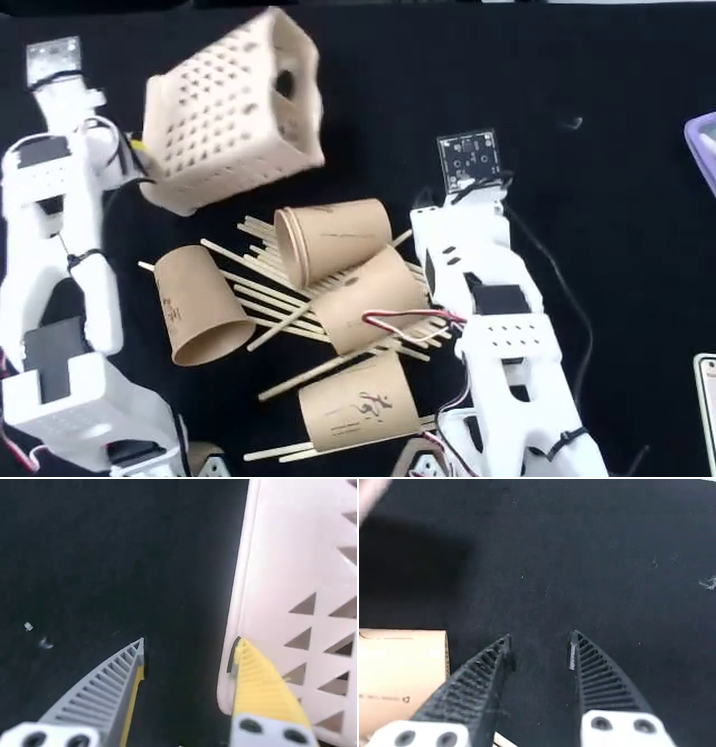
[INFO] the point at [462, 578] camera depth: 22.9 centimeters
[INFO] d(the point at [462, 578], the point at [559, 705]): 13.7 centimeters
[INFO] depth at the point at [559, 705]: 18.9 centimeters
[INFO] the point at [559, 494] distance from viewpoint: 28.7 centimeters
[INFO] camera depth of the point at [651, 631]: 22.1 centimeters
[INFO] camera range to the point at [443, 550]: 24.1 centimeters
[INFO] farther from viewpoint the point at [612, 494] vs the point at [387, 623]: the point at [612, 494]
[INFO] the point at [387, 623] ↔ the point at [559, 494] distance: 21.9 centimeters
